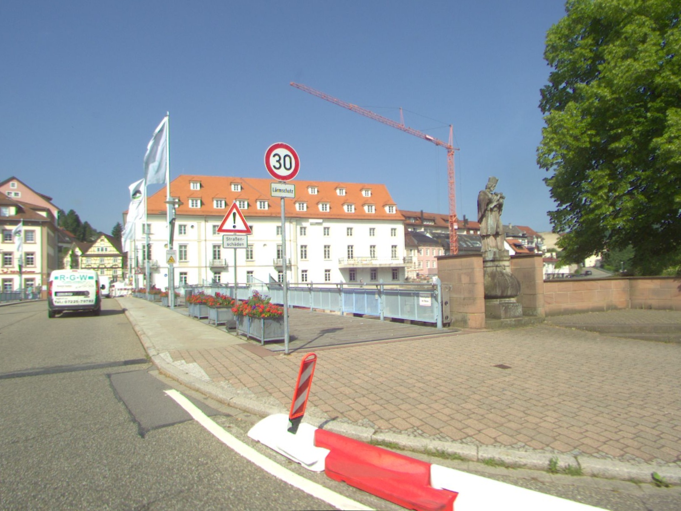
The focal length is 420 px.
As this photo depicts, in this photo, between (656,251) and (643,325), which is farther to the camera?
(656,251)

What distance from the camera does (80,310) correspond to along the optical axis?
19.7m

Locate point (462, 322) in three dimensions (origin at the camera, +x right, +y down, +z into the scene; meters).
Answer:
(2.75, 1.45, 9.45)

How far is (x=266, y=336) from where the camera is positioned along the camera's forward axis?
756 centimetres

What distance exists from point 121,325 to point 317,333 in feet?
23.2

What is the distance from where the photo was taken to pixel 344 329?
9.66 metres

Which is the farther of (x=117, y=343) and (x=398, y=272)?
(x=398, y=272)

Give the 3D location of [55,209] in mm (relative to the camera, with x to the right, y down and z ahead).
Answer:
(-46068, -7110, 67218)

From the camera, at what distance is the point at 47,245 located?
2307 inches

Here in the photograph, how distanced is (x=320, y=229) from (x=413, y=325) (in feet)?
178

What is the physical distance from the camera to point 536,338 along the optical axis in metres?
8.31

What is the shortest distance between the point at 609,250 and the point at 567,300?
653 centimetres

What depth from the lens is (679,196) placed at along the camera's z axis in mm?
11168

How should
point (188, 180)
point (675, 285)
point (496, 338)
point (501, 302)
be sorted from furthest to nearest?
point (188, 180) > point (675, 285) > point (501, 302) > point (496, 338)

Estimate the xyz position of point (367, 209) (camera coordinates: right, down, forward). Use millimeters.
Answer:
(4353, -7159, 67853)

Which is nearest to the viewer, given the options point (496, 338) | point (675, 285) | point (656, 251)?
point (496, 338)

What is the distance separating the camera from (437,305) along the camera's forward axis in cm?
957

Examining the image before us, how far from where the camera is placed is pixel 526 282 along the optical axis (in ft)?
34.2

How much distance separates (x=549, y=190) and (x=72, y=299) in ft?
62.7

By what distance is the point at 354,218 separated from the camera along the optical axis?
65.2 m

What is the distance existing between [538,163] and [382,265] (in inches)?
1968

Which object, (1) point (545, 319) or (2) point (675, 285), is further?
(2) point (675, 285)

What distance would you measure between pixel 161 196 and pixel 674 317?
6027 cm
